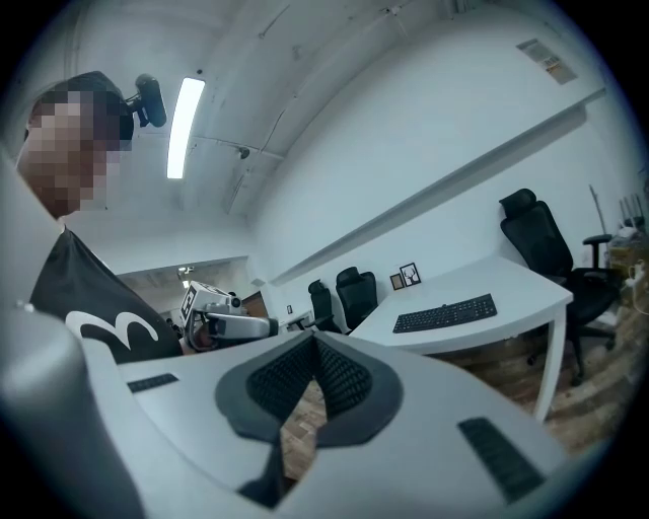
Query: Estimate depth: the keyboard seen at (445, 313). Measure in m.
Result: The keyboard seen at (445, 313) appears at a camera distance of 0.476 m.
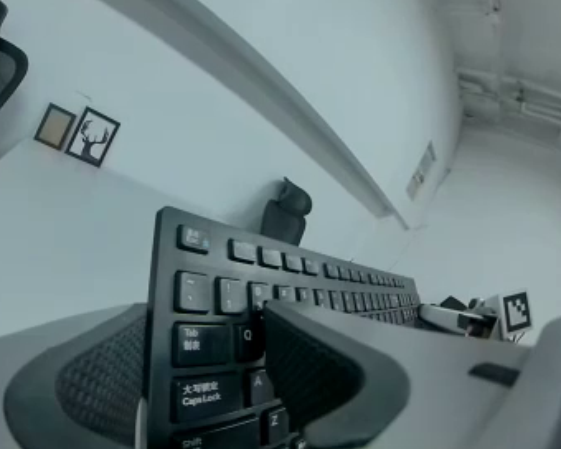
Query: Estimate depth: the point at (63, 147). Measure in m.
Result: The point at (63, 147) appears at a camera distance of 0.595 m.
